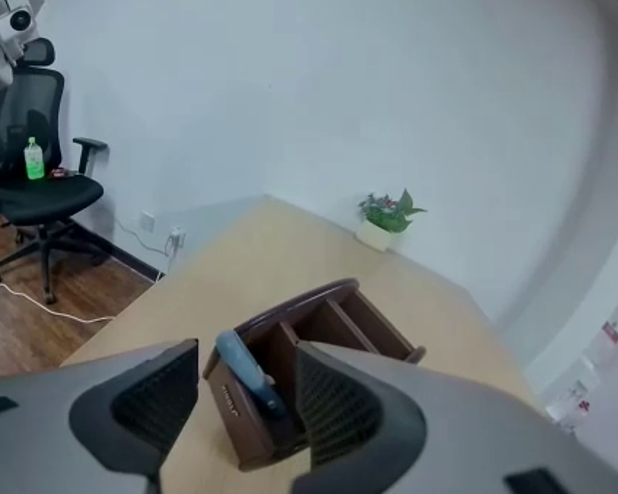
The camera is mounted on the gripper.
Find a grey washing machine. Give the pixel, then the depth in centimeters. This image doesn't seem to have a grey washing machine in it.
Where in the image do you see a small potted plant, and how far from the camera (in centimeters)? (384, 217), 75 cm
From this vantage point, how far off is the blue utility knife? 14 cm
